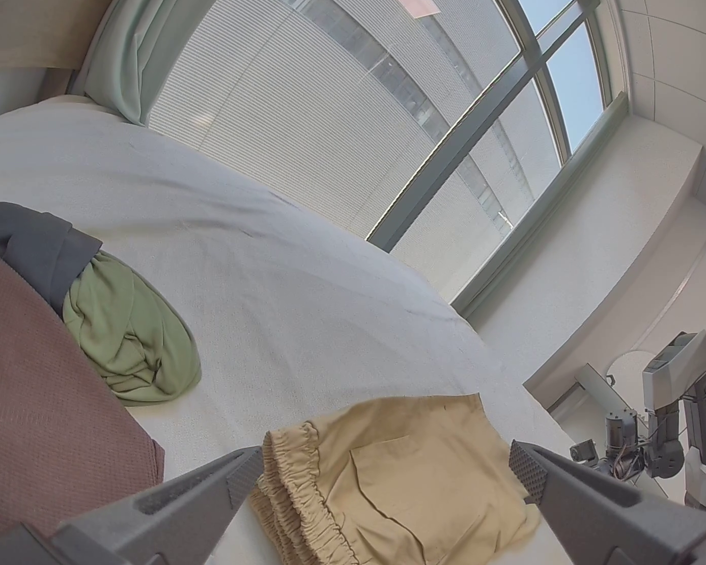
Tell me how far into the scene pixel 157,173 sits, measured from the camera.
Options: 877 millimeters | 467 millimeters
467 millimeters
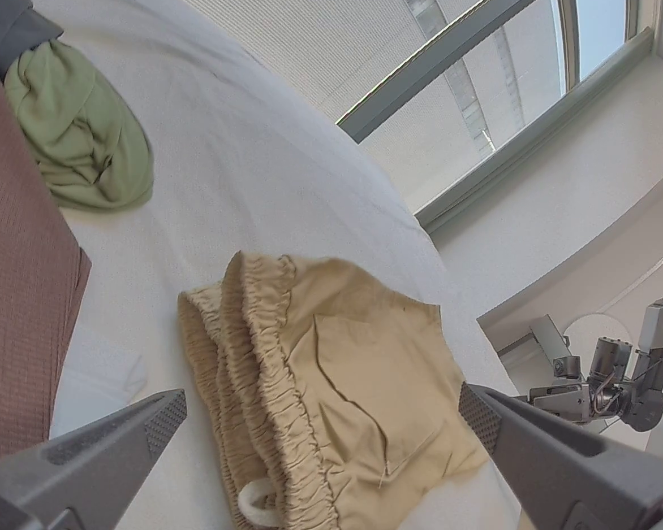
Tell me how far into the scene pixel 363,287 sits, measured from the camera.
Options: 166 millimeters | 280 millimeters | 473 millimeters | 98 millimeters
280 millimeters
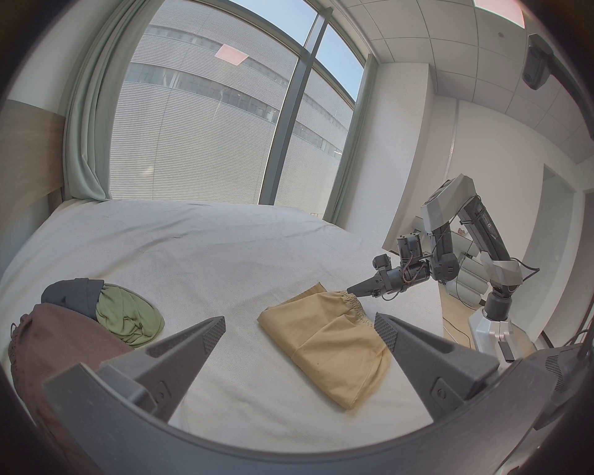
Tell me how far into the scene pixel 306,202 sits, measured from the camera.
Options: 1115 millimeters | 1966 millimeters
1966 millimeters
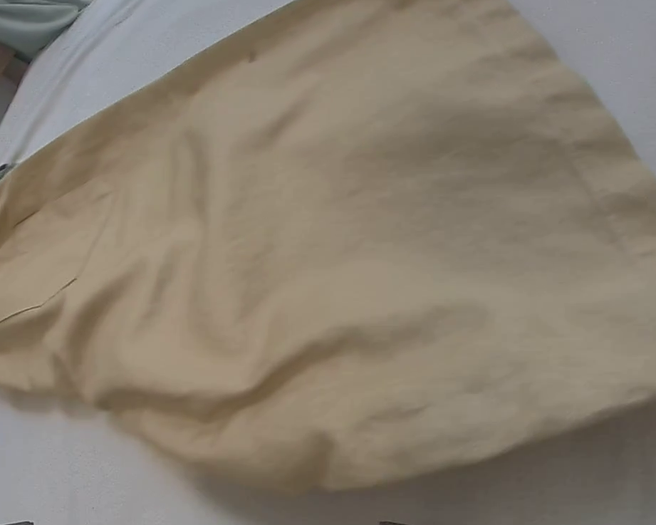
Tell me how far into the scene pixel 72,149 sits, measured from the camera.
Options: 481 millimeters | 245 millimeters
245 millimeters
